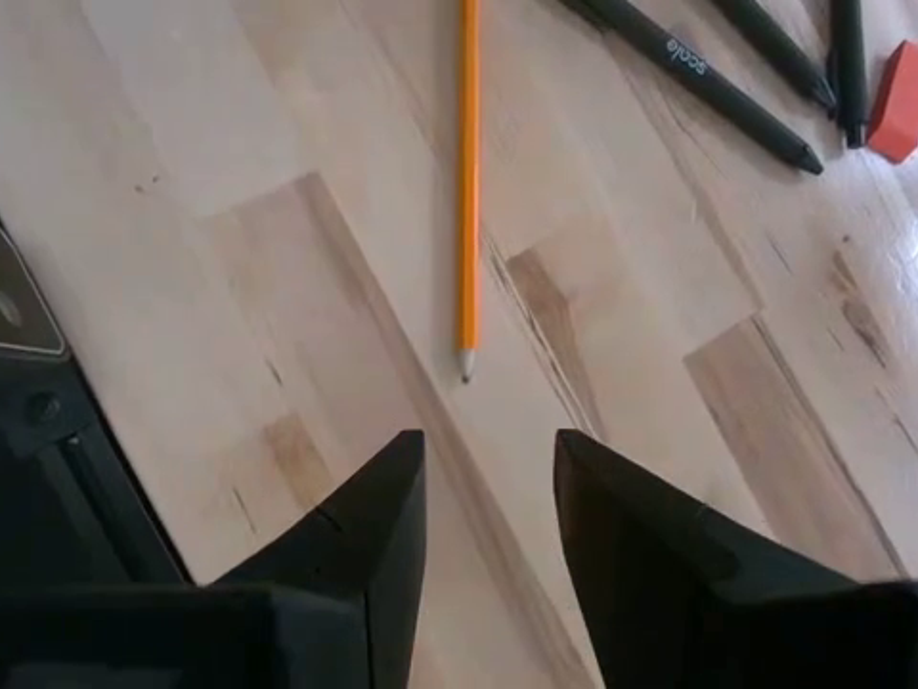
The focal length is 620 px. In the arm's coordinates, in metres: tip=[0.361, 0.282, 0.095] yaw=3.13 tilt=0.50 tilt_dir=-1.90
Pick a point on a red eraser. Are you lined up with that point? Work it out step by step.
Red eraser: at (915, 66)
Spot straight below the gripper: (422, 433)
Offset right in the image ≈ 0.209 m
Offset up in the image ≈ 0.154 m
Image right, in the arm's axes = (cos(yaw), sin(yaw)) = (cos(3.13), sin(3.13)) = (-1.000, 0.012)
Image up, in the arm's axes = (-sin(yaw), cos(yaw)) = (-0.012, -1.000)
Move = offset right × image right + offset up × image up = 0.209 × (-1.000, 0.012) + 0.154 × (-0.012, -1.000) = (-0.211, -0.151) m
Goal = tip + move = (0.361, 0.282) + (-0.211, -0.151) = (0.150, 0.131) m
Distance to move = √((-0.211)² + (-0.151)²) = 0.259 m
Lined up (within 0.02 m)? 0.259 ≥ 0.02, so no
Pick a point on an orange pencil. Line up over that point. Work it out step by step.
Orange pencil: at (469, 75)
Spot straight below the gripper: (422, 433)
Offset right in the image ≈ 0.015 m
Offset up in the image ≈ 0.125 m
Image right, in the arm's axes = (cos(yaw), sin(yaw)) = (cos(3.13), sin(3.13)) = (-1.000, 0.012)
Image up, in the arm's axes = (-sin(yaw), cos(yaw)) = (-0.012, -1.000)
Move = offset right × image right + offset up × image up = 0.015 × (-1.000, 0.012) + 0.125 × (-0.012, -1.000) = (-0.017, -0.125) m
Goal = tip + move = (0.361, 0.282) + (-0.017, -0.125) = (0.344, 0.157) m
Distance to move = √((-0.017)² + (-0.125)²) = 0.126 m
Lined up already (within 0.02 m)? 0.126 ≥ 0.02, so no
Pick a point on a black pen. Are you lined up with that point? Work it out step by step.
Black pen: at (800, 155)
Spot straight below the gripper: (422, 433)
Offset right in the image ≈ 0.150 m
Offset up in the image ≈ 0.109 m
Image right, in the arm's axes = (cos(yaw), sin(yaw)) = (cos(3.13), sin(3.13)) = (-1.000, 0.012)
Image up, in the arm's axes = (-sin(yaw), cos(yaw)) = (-0.012, -1.000)
Move = offset right × image right + offset up × image up = 0.150 × (-1.000, 0.012) + 0.109 × (-0.012, -1.000) = (-0.151, -0.107) m
Goal = tip + move = (0.361, 0.282) + (-0.151, -0.107) = (0.210, 0.175) m
Distance to move = √((-0.151)² + (-0.107)²) = 0.185 m
Lined up (within 0.02 m)? 0.185 ≥ 0.02, so no
